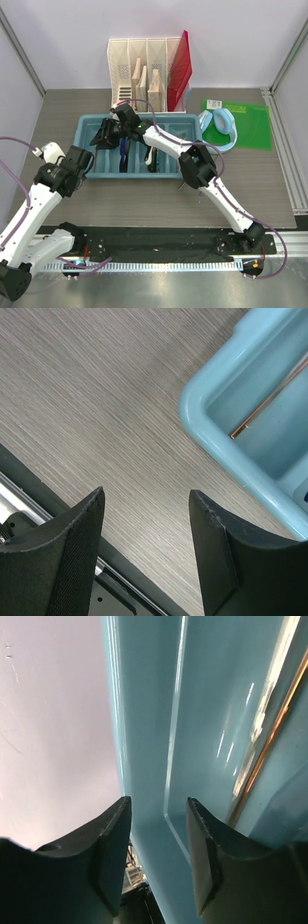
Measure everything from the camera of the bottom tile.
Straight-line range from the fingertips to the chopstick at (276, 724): 8.5 cm.
